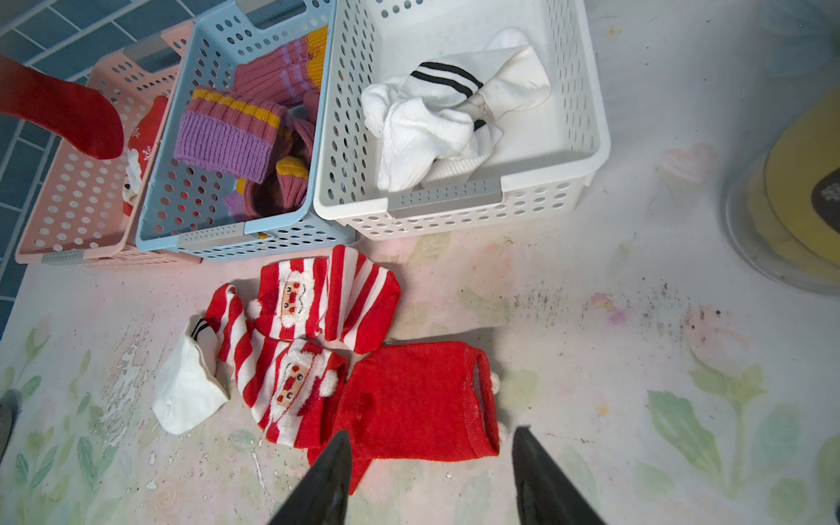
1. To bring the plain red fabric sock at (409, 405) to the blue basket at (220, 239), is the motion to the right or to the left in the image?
left
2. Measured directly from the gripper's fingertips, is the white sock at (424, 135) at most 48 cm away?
yes
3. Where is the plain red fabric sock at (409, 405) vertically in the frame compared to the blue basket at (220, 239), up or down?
down
